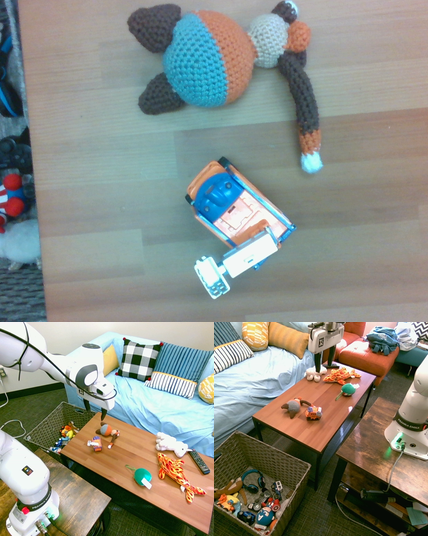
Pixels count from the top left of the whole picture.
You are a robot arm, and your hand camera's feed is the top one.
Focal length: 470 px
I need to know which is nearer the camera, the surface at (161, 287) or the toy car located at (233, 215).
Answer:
toy car located at (233, 215)
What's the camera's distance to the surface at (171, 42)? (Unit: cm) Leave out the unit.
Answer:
40
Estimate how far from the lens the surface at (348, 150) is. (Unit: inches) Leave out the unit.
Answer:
17
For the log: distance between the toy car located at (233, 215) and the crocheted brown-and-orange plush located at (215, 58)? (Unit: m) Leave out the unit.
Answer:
0.13
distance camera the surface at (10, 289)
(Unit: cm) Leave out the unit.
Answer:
72
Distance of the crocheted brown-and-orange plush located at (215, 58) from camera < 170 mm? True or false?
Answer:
False.
